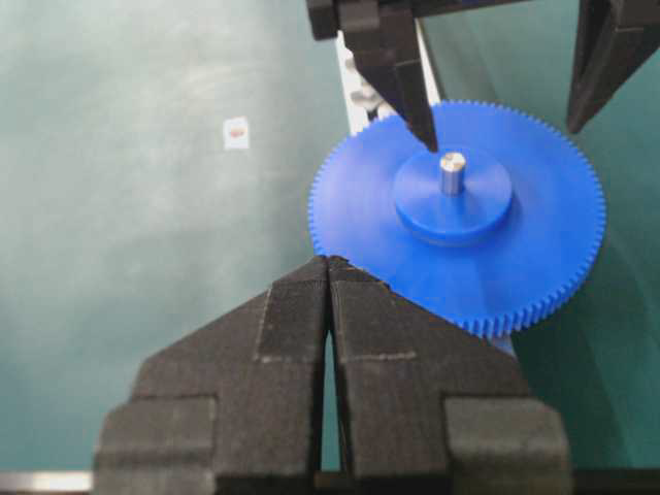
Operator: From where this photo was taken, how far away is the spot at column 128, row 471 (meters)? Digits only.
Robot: 0.077
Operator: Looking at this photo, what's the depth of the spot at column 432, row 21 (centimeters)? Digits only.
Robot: 50.1
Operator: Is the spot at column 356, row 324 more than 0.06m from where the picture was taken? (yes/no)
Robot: yes
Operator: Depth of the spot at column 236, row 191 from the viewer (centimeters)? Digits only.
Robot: 43.0
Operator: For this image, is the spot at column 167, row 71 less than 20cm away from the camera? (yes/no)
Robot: no
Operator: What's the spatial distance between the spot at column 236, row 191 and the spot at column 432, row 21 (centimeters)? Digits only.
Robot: 20.4
